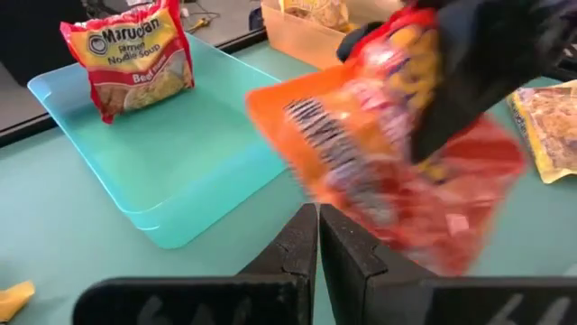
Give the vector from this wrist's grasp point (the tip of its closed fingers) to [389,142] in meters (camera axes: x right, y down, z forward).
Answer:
(0.034, -0.030, 0.022)

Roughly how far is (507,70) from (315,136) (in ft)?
0.332

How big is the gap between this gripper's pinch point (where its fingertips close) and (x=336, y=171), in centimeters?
2.4

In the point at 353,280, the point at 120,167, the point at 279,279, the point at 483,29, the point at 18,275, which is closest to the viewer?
the point at 279,279

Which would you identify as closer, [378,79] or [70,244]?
[378,79]

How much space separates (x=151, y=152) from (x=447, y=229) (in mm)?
296

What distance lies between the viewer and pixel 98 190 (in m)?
0.284

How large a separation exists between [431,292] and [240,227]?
22.9 centimetres

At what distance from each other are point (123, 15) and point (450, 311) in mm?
386

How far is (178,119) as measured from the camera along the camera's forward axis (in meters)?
0.359

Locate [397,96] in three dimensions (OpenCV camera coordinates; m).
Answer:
(0.049, -0.032, 0.134)

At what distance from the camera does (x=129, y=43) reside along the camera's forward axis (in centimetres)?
31.9

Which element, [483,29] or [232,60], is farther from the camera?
[232,60]

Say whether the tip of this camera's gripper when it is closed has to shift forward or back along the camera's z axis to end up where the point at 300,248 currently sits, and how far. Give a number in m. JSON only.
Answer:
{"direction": "back", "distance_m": 0.039}

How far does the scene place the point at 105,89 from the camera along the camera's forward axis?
1.074 ft

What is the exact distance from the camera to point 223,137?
33.5cm

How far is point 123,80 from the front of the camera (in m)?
0.333

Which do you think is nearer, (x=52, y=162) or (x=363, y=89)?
(x=363, y=89)

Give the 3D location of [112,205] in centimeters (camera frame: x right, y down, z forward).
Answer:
(-16.7, 3.7, 27.1)

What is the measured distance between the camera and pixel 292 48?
18.15 inches

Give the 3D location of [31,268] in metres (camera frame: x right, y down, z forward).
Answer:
(-0.207, 0.082, 0.230)

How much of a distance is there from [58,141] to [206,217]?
0.232 meters

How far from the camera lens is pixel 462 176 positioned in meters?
0.146

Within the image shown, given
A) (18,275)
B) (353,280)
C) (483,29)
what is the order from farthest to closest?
(18,275)
(483,29)
(353,280)

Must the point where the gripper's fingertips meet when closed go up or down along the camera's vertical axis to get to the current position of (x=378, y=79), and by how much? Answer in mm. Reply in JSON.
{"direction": "up", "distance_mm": 59}

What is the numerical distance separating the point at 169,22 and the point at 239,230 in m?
0.258

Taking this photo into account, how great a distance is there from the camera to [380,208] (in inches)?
5.13
